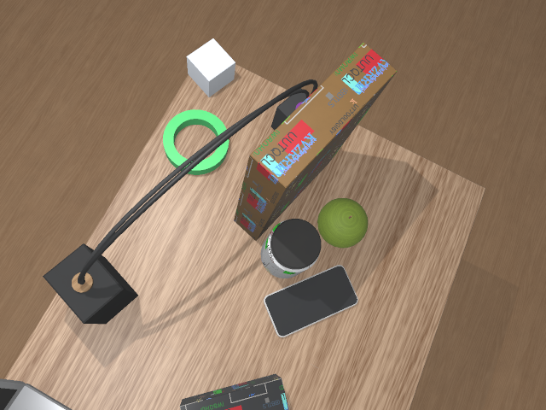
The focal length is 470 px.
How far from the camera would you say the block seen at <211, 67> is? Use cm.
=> around 78.8 cm
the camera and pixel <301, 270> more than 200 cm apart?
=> no
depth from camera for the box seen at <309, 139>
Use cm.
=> around 49.7 cm
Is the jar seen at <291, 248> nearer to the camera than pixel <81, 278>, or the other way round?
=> pixel <81, 278>
